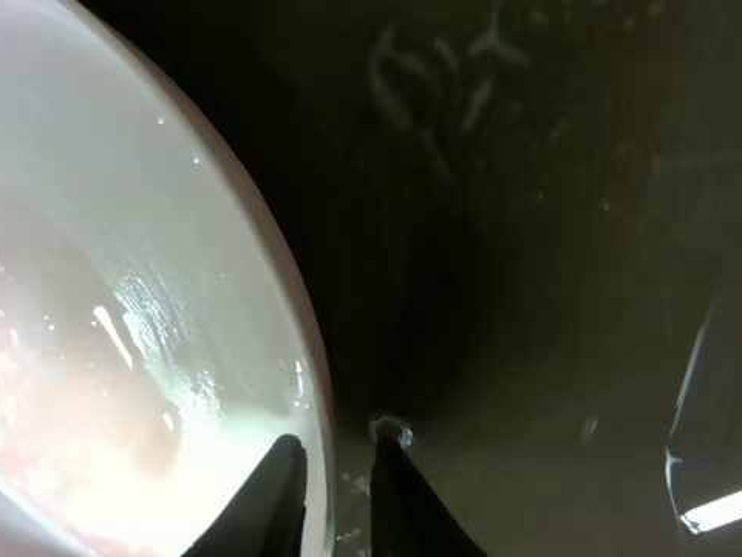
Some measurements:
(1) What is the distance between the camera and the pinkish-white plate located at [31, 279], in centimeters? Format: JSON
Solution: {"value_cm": 13.0}
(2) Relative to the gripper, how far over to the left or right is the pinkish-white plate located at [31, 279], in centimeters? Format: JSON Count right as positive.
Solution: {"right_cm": -7.9}
